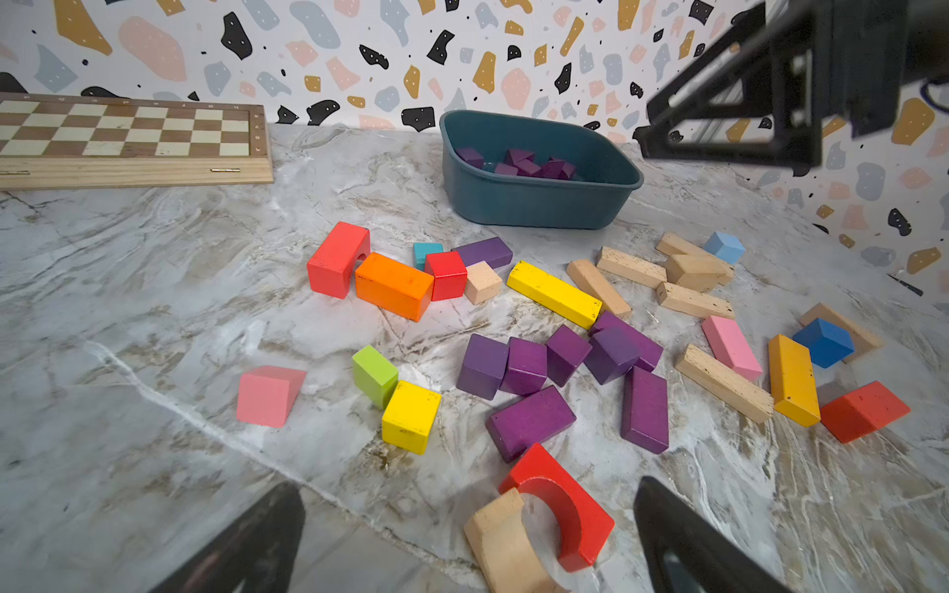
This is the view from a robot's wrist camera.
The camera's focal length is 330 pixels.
How far left or right, up or down, and forward or back must the fingertips move to reach the teal storage bin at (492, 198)? Round it.
=> Looks like 2 centimetres to the right, 2 centimetres up and 30 centimetres forward.
Which way should I jog the tool to line it up with the chessboard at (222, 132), left or right?
=> The answer is left.
Work out how far left or right the red arch block at (539, 476) is from the claw. Round it.
=> Roughly 4 centimetres to the right for the red arch block at (539, 476).
